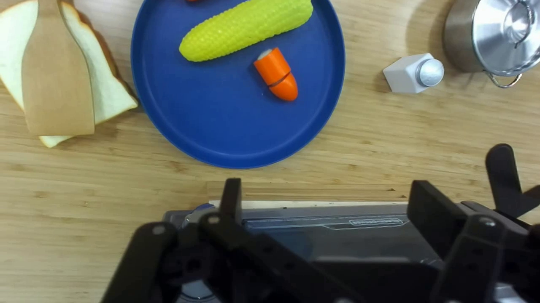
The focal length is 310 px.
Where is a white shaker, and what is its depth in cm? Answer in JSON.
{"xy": [415, 73], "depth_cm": 35.5}
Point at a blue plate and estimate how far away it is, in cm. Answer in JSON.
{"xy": [216, 112], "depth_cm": 37.5}
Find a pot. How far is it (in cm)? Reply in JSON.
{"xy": [492, 27], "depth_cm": 36.3}
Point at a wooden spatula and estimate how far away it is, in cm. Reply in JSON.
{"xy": [57, 89], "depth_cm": 30.3}
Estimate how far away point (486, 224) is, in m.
0.114
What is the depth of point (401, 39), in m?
0.399
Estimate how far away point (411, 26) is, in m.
0.397
